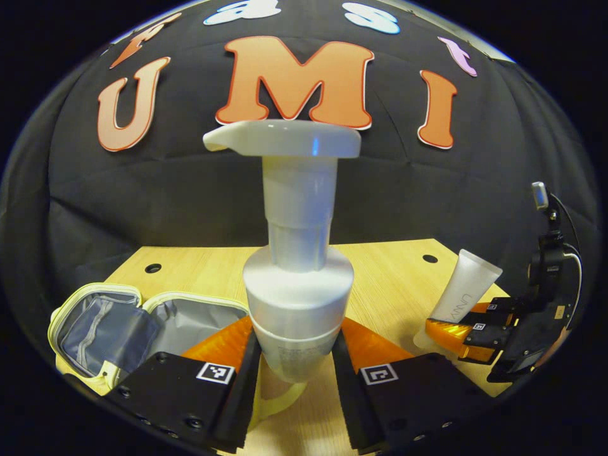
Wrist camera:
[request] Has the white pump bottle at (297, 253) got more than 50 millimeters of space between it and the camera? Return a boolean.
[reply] True
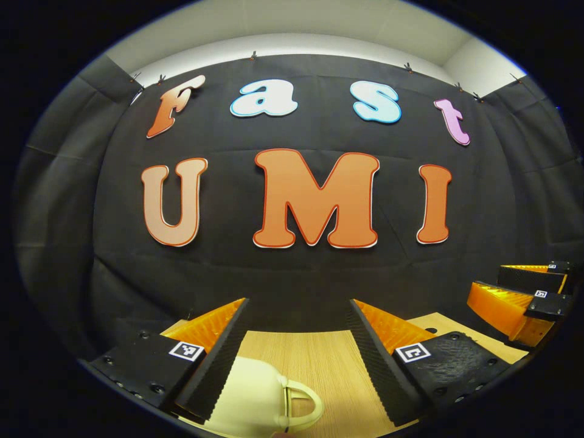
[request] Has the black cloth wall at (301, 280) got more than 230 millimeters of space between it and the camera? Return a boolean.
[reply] True
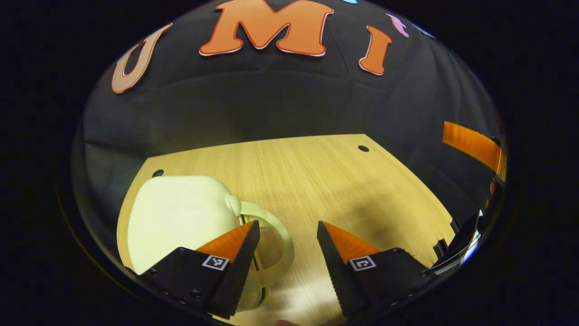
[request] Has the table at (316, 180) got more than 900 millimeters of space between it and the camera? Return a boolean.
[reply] False
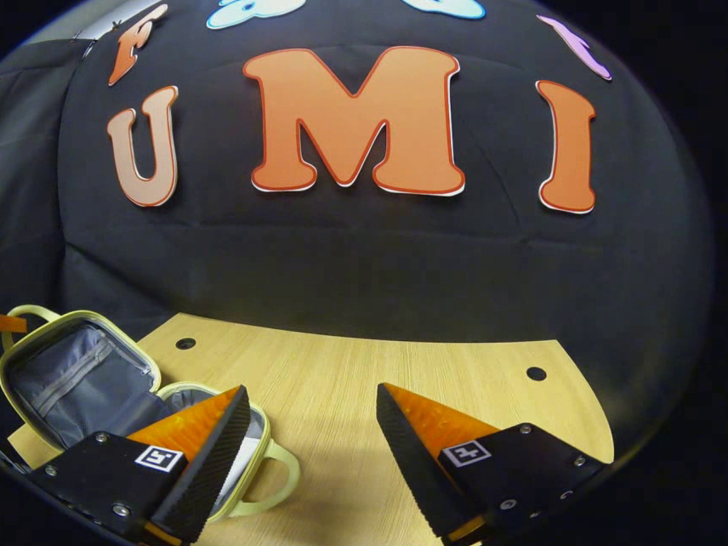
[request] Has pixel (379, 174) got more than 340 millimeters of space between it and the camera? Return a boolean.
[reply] True
